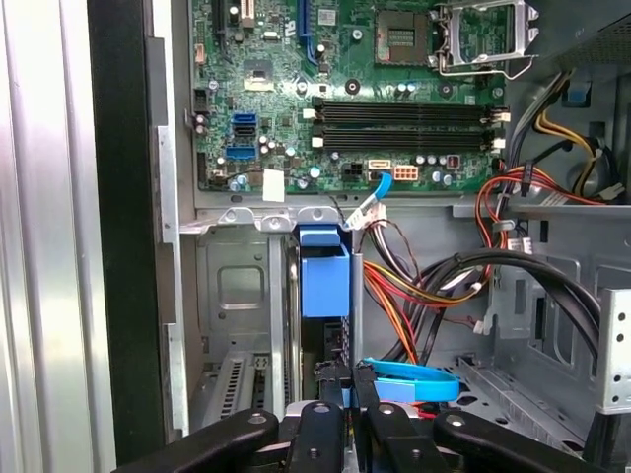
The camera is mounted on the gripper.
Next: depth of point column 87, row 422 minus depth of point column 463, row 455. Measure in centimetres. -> 22.3
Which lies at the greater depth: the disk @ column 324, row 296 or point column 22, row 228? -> point column 22, row 228
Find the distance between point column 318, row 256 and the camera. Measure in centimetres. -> 17.1
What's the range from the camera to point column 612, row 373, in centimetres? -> 18.3
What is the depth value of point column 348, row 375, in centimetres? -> 15.6
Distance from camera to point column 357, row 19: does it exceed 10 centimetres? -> Yes
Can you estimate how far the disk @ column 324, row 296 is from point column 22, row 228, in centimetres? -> 27.1
